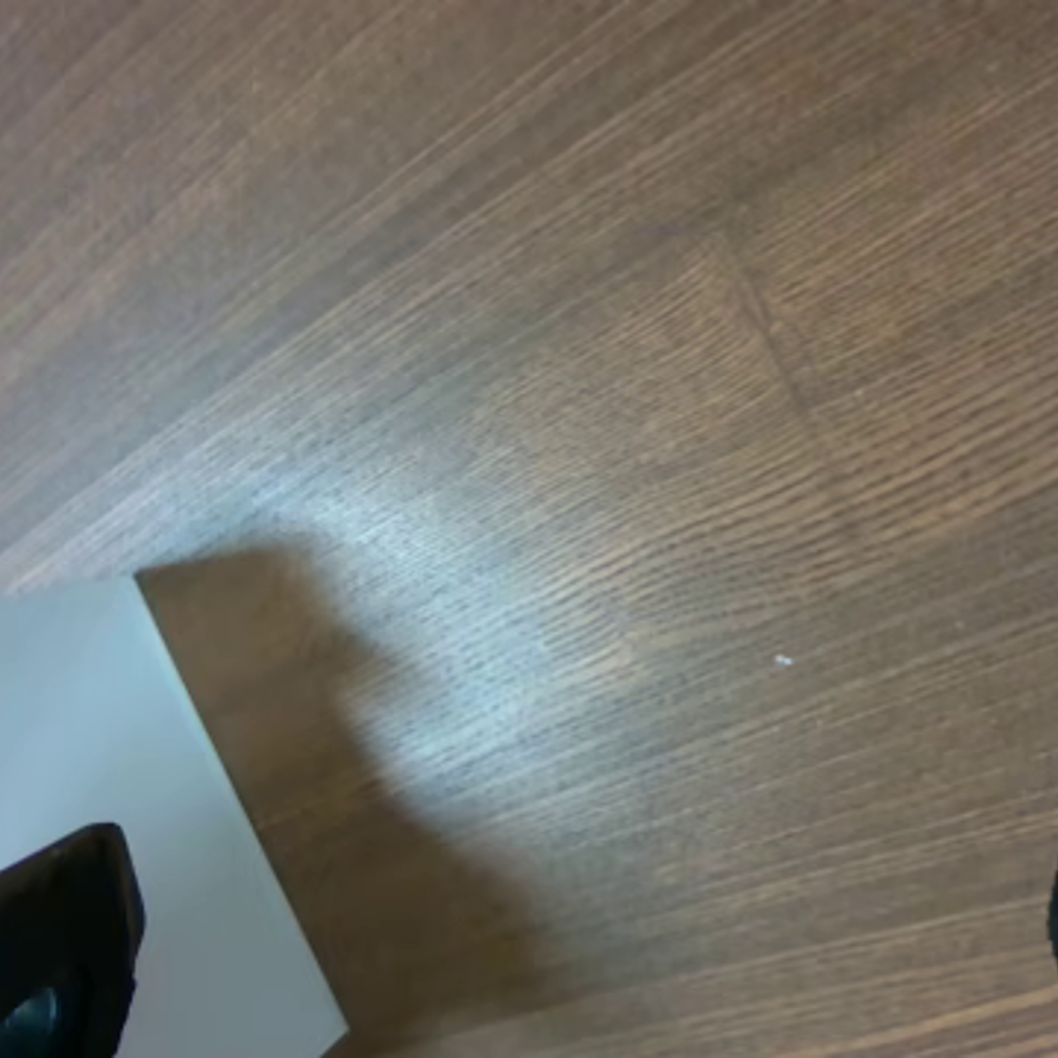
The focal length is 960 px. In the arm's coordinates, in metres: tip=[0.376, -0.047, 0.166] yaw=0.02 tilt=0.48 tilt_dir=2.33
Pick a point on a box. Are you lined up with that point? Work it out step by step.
Box: pixel (19, 700)
Going straight down, the gripper lands at: (837, 605)
Error right in the picture ≈ -0.240 m
Error up in the picture ≈ -0.037 m
Picture right, in the arm's axes = (cos(yaw), sin(yaw)) = (cos(0.02), sin(0.02)) = (1.000, 0.020)
Picture up, in the arm's axes = (-sin(yaw), cos(yaw)) = (-0.020, 1.000)
Move = error right · picture right + error up · picture up = -0.240 · (1.000, 0.020) + (-0.037) · (-0.020, 1.000) = (-0.239, -0.042) m
New position = tip + move = (0.376, -0.047) + (-0.239, -0.042) = (0.137, -0.089) m
Distance to move = √((-0.239)² + (-0.042)²) = 0.243 m
Lined up (within 0.02 m)? 0.243 ≥ 0.02, so no
